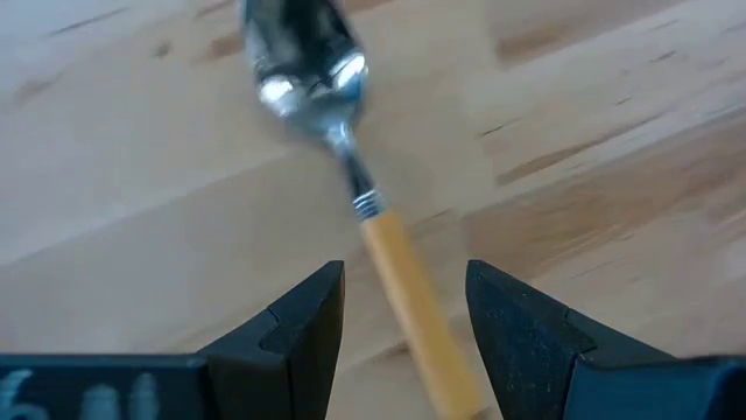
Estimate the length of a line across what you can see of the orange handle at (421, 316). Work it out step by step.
Real span: about 1.7 cm
Endpoints: (401, 326), (441, 308)
Span in pixels = sqrt((441 - 401)^2 + (326 - 308)^2) = 44 px
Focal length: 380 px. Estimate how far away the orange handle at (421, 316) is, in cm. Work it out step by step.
Distance = focal length * real span / span in pixels = 380 * 1.7 / 44 = 14.7 cm
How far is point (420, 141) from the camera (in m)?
0.160
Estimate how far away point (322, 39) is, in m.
0.135
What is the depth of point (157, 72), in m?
0.143
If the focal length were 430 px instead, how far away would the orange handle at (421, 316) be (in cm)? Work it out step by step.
Distance = focal length * real span / span in pixels = 430 * 1.7 / 44 = 16.6 cm
